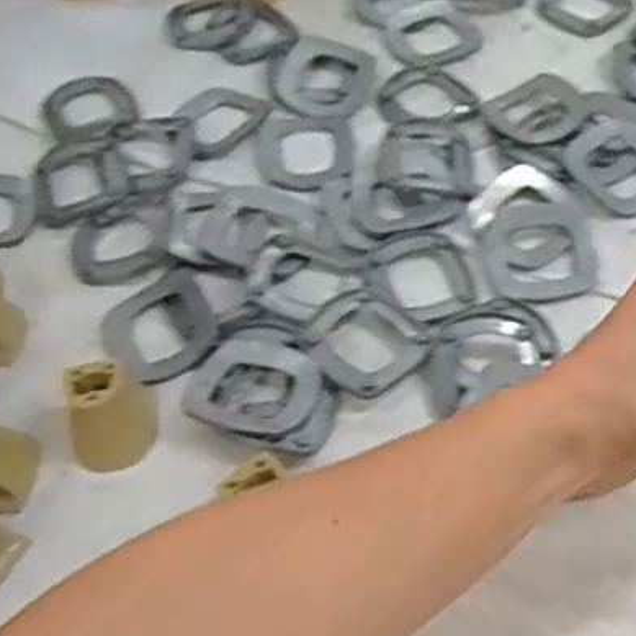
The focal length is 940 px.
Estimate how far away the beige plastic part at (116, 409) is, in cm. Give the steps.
Edges: (110, 360), (110, 472)
Real span ≈ 5.3 cm
Apparent span = 472 - 360 = 112 px
Depth = focal length × real span / apparent span = 940 × 5.3 / 112 = 44.5 cm
